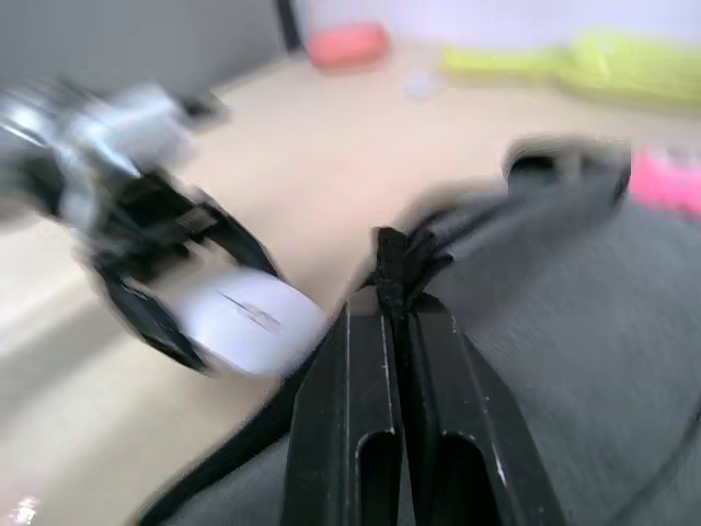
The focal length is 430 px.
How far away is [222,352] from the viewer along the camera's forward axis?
199 mm

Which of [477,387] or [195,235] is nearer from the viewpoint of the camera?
[477,387]

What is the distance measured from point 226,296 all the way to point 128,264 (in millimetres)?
60

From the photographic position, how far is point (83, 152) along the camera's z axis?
7.27 inches

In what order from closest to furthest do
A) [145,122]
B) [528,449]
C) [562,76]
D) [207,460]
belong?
[528,449]
[207,460]
[145,122]
[562,76]

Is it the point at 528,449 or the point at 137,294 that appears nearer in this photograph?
the point at 528,449

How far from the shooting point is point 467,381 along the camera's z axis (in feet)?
0.215

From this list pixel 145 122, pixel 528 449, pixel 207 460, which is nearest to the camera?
pixel 528 449

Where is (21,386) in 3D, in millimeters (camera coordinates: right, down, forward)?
(-221, 83, 288)

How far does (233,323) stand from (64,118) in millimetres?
122

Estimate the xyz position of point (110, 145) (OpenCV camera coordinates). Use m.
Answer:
(-0.101, -0.050, 0.181)

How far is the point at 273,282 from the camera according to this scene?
23.0 centimetres

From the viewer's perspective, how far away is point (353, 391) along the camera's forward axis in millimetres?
63

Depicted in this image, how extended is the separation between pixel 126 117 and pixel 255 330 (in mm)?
111

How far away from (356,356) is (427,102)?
538mm

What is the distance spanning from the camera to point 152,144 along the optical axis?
0.631 feet

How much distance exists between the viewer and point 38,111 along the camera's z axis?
0.200m

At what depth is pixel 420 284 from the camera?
3.48 inches

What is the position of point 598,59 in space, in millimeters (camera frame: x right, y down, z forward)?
(300, -244, 507)

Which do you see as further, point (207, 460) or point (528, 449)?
point (207, 460)

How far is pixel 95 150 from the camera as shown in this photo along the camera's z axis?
0.182 m

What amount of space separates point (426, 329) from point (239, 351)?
5.60 inches
